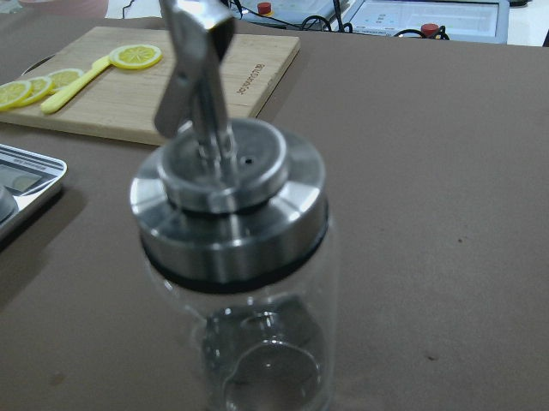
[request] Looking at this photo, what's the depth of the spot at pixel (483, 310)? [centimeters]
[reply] I'd estimate 24.7 cm.
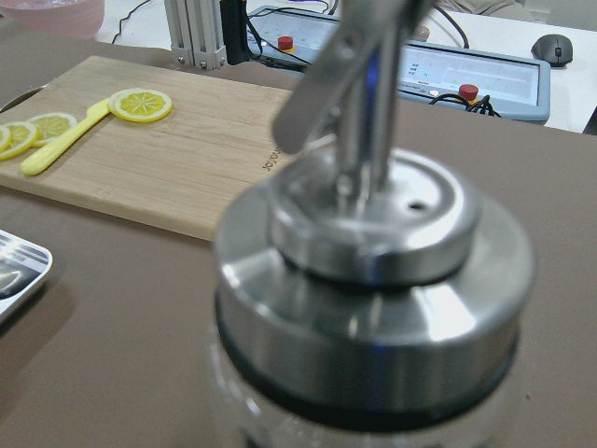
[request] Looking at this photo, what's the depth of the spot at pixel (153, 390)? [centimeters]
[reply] I'd estimate 26.3 cm.
